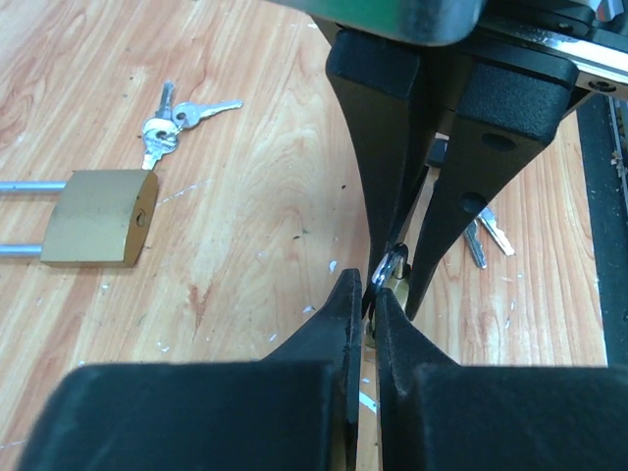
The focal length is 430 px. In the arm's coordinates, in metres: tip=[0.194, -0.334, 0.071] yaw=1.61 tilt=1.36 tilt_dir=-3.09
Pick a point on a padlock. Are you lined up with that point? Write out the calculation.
Padlock: pixel (101, 215)
Going straight down, the gripper lands at: (382, 339)
Gap right in the picture ≈ -0.146 m
Gap up in the picture ≈ 0.058 m
Picture right, in the arm's axes = (cos(yaw), sin(yaw)) = (cos(1.61), sin(1.61)) = (-0.039, 0.999)
Picture up, in the arm's axes = (-sin(yaw), cos(yaw)) = (-0.999, -0.039)
Move = gap right × picture right + gap up × picture up = -0.146 × (-0.039, 0.999) + 0.058 × (-0.999, -0.039) = (-0.052, -0.148) m
Target = tip + move = (0.194, -0.334) + (-0.052, -0.148) = (0.142, -0.482) m
Distance to move = √((-0.052)² + (-0.148)²) = 0.157 m
Lined up (within 0.02 m)? 0.157 ≥ 0.02, so no
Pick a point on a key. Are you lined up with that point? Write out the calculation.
Key: pixel (187, 113)
Going straight down, the gripper lands at: (382, 339)
Gap right in the picture ≈ -0.124 m
Gap up in the picture ≈ 0.140 m
Picture right, in the arm's axes = (cos(yaw), sin(yaw)) = (cos(1.61), sin(1.61)) = (-0.039, 0.999)
Picture up, in the arm's axes = (-sin(yaw), cos(yaw)) = (-0.999, -0.039)
Move = gap right × picture right + gap up × picture up = -0.124 × (-0.039, 0.999) + 0.140 × (-0.999, -0.039) = (-0.135, -0.129) m
Target = tip + move = (0.194, -0.334) + (-0.135, -0.129) = (0.059, -0.463) m
Distance to move = √((-0.135)² + (-0.129)²) = 0.187 m
Lined up (within 0.02 m)? 0.187 ≥ 0.02, so no
